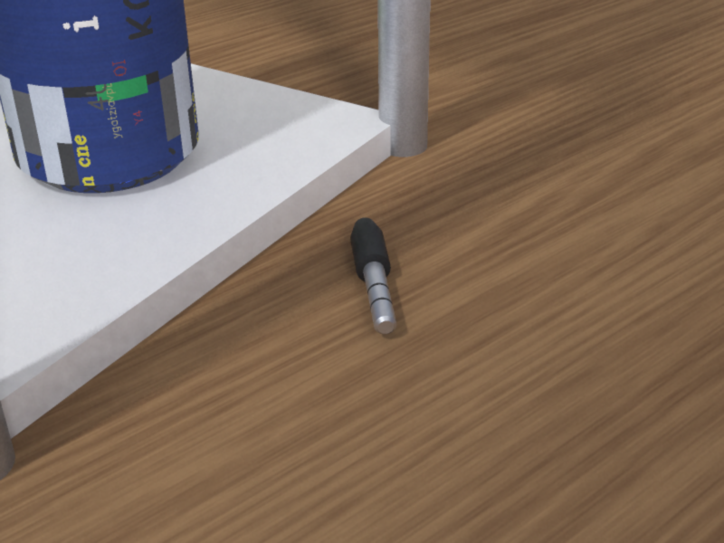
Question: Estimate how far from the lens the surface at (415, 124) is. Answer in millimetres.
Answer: Around 375 millimetres.

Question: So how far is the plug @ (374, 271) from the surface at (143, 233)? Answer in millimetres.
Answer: They're about 73 millimetres apart.

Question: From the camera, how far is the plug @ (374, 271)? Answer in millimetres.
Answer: About 300 millimetres.

